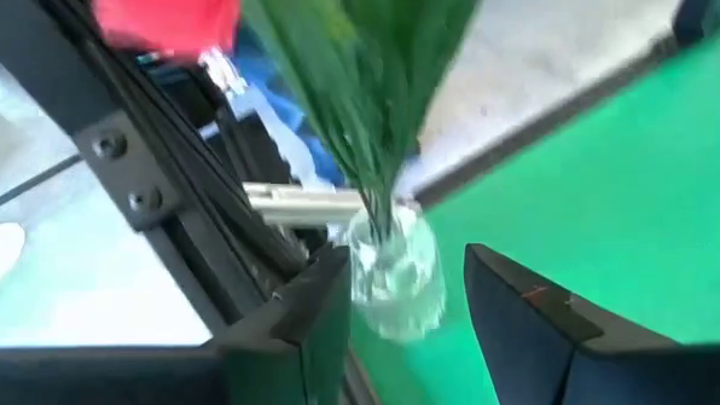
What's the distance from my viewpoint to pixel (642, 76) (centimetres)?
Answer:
about 35.5cm
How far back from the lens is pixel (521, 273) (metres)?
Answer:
about 0.082m
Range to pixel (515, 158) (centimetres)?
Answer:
about 33.8cm
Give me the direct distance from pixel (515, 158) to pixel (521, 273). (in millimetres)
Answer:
about 281mm
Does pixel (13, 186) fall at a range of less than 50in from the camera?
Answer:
no
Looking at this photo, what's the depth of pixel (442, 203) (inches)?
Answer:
about 13.0in
